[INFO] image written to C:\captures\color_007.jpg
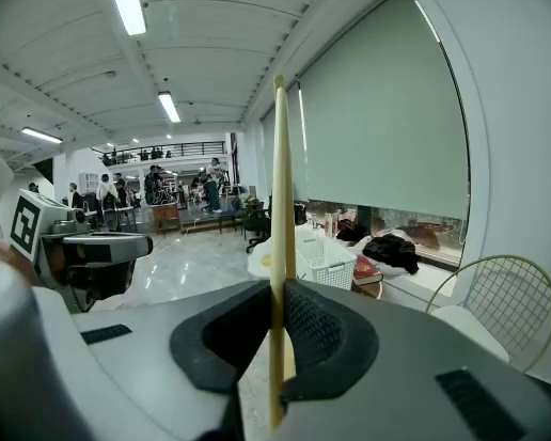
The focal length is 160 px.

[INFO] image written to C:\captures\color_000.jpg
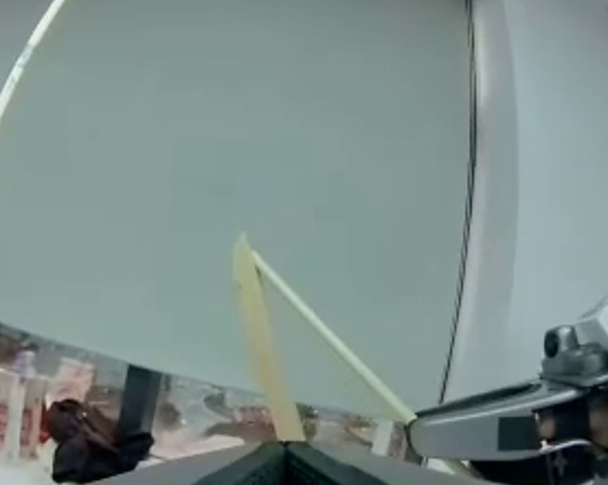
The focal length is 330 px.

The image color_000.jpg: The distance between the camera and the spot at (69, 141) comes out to 3.1 ft.
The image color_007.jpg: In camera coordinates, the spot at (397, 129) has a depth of 2.9 ft.
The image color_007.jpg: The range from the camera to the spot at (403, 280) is 2.9 ft.
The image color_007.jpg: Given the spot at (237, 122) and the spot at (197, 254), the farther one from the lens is the spot at (237, 122).
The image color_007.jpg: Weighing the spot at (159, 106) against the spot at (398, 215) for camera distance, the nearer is the spot at (398, 215).
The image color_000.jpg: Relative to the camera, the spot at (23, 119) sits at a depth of 3.2 ft.
